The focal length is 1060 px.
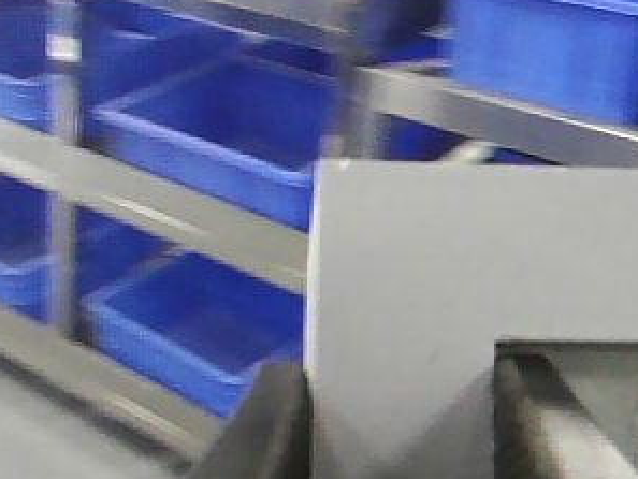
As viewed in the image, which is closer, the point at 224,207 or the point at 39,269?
the point at 224,207

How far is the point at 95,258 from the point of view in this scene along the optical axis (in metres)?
2.23

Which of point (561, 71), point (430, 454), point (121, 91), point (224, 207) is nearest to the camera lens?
point (430, 454)

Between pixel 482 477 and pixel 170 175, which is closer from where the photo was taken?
pixel 482 477

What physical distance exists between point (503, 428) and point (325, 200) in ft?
0.11

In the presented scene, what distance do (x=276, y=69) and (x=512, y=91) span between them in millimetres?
737

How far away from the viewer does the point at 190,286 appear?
90.06 inches

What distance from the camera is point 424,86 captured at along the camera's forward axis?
59.00 inches

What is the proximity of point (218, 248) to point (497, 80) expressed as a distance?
60.7 centimetres

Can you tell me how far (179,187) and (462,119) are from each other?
0.64 metres

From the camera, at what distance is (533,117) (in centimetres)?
139.2

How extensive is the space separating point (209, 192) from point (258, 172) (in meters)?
0.14

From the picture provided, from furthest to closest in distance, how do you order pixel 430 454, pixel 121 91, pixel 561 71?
pixel 121 91, pixel 561 71, pixel 430 454

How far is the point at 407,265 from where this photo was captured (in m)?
0.12

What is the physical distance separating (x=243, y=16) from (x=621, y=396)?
1705 mm

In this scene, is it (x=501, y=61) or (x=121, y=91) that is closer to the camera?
(x=501, y=61)

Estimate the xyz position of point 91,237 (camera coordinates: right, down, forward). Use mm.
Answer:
(-458, -6, 2200)

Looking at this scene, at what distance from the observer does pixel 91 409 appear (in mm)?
2336

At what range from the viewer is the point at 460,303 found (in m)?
0.12

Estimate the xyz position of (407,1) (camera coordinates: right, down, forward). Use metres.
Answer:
(0.145, -0.395, 1.729)

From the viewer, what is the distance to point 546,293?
12.6 centimetres

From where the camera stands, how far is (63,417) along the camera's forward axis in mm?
2298

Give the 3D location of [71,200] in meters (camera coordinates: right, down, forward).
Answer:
(-0.479, -0.077, 2.119)
